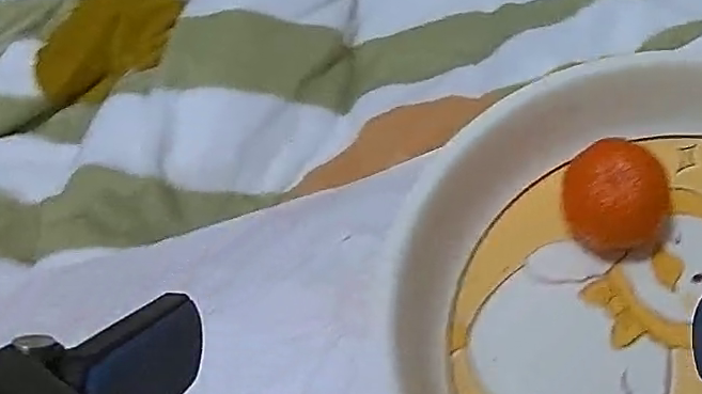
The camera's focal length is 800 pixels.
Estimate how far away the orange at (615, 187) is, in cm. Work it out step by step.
Real span ≈ 3.6 cm
Opposite edges: (615, 139), (615, 252)
Apparent span = 252 − 139 = 113 px
Depth = focal length × real span / apparent span = 800 × 3.6 / 113 = 25.5 cm
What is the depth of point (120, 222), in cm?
47.6
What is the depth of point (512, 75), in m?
0.546
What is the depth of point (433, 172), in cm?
25.5
